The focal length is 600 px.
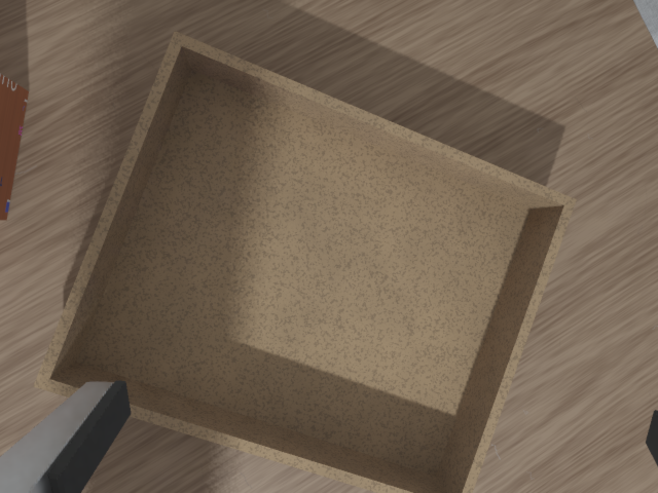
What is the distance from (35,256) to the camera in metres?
0.38

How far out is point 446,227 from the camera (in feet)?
1.31

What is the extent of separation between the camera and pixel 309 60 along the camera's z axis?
15.42 inches

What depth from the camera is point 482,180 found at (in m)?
0.38

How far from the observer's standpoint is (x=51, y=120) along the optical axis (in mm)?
376

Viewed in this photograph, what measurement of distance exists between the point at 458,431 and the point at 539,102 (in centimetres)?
23.0

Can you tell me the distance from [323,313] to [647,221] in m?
0.24

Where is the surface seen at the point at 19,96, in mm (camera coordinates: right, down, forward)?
(-178, -87, 362)

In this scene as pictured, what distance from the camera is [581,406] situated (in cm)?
41.3

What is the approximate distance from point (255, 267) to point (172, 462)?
0.13 meters

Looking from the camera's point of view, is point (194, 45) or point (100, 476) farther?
point (100, 476)

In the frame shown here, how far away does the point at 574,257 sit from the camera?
412 millimetres

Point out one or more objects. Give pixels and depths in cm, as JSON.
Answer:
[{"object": "tray", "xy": [307, 280], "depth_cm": 39.0}]

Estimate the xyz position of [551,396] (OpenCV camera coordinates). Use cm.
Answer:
(15.5, 10.5, 41.1)

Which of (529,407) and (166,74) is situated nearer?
(166,74)

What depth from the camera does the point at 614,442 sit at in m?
0.42

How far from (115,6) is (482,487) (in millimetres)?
391

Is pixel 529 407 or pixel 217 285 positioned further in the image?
pixel 529 407
